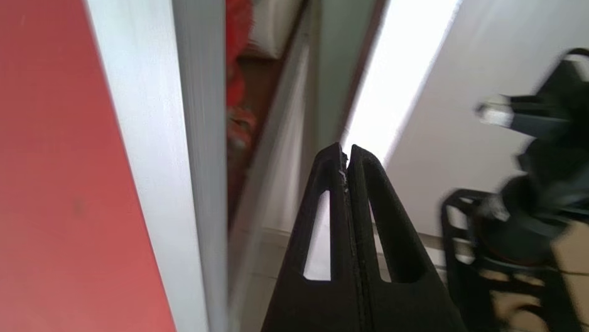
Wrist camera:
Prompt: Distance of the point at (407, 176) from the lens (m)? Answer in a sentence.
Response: Along the camera's viewing axis, the point at (407, 176) is 1.084 m out.

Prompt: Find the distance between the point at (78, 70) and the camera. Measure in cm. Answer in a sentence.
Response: From the lens, the point at (78, 70) is about 12.6 cm away.

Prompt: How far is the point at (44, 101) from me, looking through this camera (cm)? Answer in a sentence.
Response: The point at (44, 101) sits 13.7 cm from the camera.

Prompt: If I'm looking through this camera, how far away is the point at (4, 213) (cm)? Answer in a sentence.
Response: The point at (4, 213) appears at a camera distance of 18.9 cm.

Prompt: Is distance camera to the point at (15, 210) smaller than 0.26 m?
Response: Yes

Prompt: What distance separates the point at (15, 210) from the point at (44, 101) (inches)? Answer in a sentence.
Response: A straight line from the point at (15, 210) to the point at (44, 101) would be 3.1 in long.

